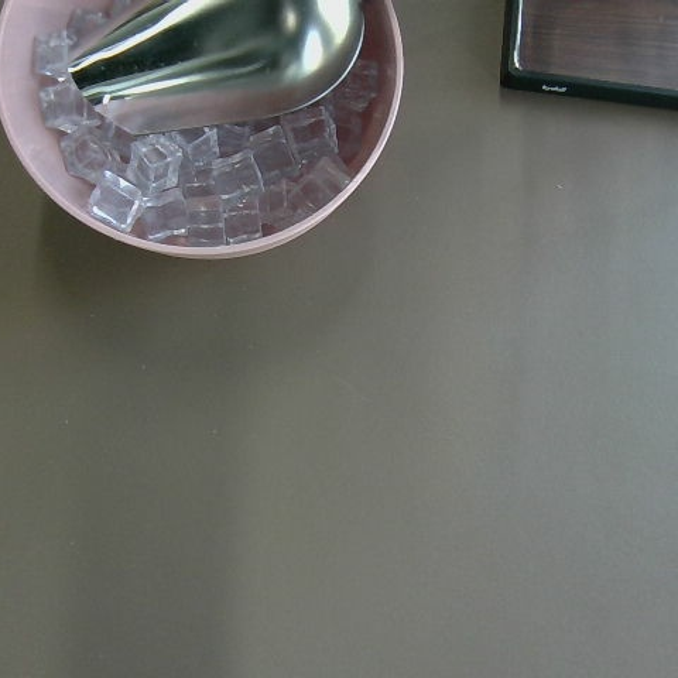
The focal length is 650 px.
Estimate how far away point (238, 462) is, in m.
0.39
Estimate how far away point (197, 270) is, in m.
0.40
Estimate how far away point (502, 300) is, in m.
0.41
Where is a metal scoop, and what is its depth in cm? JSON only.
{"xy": [187, 62], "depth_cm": 32.4}
